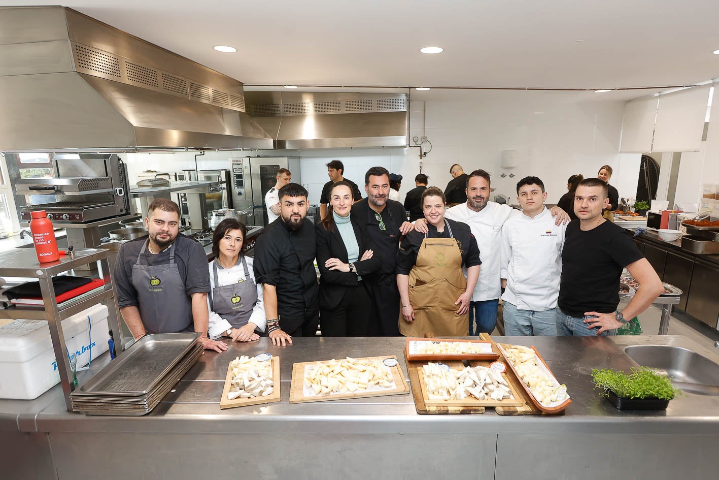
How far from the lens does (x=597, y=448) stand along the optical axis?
1.47 meters

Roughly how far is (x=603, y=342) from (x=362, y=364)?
132 cm

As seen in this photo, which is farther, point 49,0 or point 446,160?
point 446,160

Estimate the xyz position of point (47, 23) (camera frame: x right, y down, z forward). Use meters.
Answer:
(-1.88, -1.31, 2.24)

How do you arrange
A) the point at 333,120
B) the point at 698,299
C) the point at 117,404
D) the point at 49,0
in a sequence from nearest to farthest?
the point at 117,404, the point at 49,0, the point at 698,299, the point at 333,120

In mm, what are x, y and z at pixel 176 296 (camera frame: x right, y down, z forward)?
(-1068, 329, 2168)

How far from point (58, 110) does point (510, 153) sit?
610cm

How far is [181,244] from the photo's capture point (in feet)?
7.08

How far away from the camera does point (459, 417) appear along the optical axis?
1438mm

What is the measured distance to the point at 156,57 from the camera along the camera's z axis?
299 centimetres

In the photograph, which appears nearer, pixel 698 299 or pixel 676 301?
pixel 676 301

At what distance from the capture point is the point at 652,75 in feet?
13.9

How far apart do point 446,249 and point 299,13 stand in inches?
69.6

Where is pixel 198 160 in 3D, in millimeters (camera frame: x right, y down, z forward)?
(-2590, -1279, 5953)

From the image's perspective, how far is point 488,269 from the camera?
9.17ft

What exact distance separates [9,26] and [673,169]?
8.15 meters

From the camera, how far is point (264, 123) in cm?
569

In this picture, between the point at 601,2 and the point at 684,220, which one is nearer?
the point at 601,2

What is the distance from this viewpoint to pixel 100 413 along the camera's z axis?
1.46 m

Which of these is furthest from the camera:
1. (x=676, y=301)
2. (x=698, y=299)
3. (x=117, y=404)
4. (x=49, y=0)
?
(x=698, y=299)

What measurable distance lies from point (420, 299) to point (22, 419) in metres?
2.11

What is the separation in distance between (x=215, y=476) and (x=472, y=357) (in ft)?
4.04

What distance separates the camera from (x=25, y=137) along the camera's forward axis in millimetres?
2469
